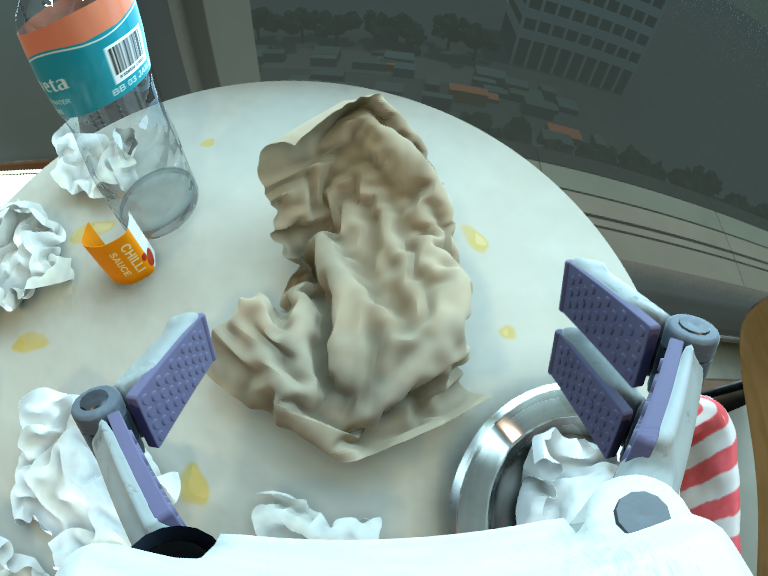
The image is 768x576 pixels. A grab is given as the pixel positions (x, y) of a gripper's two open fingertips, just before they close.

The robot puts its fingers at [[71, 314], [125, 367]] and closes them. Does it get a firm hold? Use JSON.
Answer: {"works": false, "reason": "misses"}

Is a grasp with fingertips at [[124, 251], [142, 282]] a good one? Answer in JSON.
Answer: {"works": true}

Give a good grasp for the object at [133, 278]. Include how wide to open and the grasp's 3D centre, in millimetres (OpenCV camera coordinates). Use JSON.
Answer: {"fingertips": [[112, 298], [159, 226]], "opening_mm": 58, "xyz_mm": [-158, -17, 218]}

